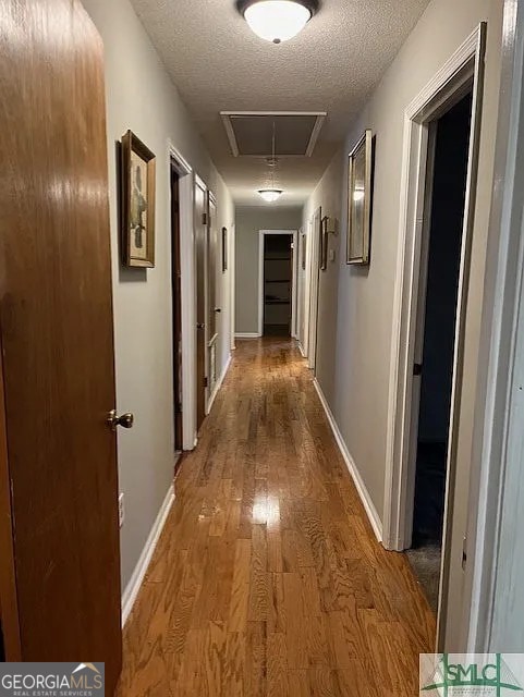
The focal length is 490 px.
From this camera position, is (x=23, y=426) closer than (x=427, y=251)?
Yes

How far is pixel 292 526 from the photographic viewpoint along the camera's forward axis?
2576 mm

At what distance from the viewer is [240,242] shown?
8.91 m

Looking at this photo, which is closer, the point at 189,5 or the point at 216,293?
the point at 189,5

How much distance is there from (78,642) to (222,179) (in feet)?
17.0

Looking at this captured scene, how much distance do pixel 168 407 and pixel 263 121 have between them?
2.02 meters

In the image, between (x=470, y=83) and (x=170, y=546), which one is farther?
(x=170, y=546)

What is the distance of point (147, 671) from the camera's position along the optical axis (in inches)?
64.0

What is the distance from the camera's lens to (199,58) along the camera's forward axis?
2387 millimetres

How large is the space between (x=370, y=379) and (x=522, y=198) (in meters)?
2.17

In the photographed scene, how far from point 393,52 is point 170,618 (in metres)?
2.67

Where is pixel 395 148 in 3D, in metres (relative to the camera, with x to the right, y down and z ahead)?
(0.64, -0.95, 2.31)

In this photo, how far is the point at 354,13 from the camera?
197cm

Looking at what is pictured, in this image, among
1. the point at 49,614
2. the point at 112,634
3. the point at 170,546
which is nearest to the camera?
the point at 49,614

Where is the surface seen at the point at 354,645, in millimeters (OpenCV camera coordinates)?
(334, 1071, 1755)

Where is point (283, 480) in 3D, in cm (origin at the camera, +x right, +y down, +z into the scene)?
(14, 86, 314)

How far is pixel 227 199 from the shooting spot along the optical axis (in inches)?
250

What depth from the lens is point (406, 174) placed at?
2123mm

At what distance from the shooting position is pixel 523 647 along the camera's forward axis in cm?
80

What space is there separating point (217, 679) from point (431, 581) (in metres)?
1.03

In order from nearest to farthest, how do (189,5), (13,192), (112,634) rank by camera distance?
(13,192), (112,634), (189,5)

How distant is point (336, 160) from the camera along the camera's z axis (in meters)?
4.31

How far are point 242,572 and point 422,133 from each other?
2.06 m
